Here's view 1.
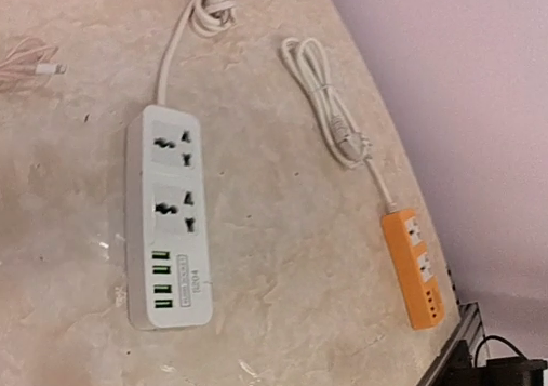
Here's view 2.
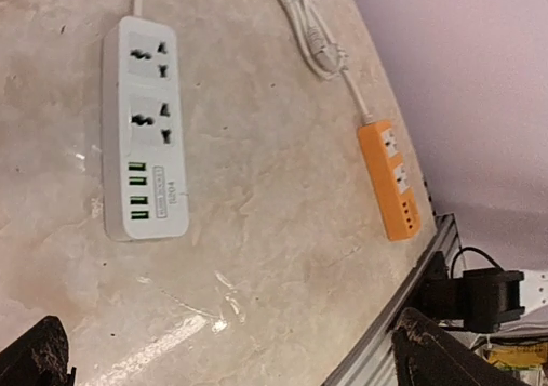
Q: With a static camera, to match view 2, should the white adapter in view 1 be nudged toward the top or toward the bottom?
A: toward the top
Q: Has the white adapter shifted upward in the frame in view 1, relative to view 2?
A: no
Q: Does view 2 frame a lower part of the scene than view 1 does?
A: yes
